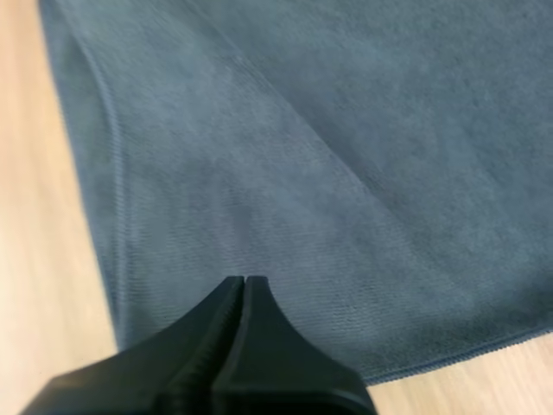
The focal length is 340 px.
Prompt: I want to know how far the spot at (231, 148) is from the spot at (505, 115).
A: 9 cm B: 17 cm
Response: B

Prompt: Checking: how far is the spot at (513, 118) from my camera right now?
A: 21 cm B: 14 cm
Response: A

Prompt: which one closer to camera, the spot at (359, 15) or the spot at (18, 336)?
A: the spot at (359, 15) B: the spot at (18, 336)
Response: B

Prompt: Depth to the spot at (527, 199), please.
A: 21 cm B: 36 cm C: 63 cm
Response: A

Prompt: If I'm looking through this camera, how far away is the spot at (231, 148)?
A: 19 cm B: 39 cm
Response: A

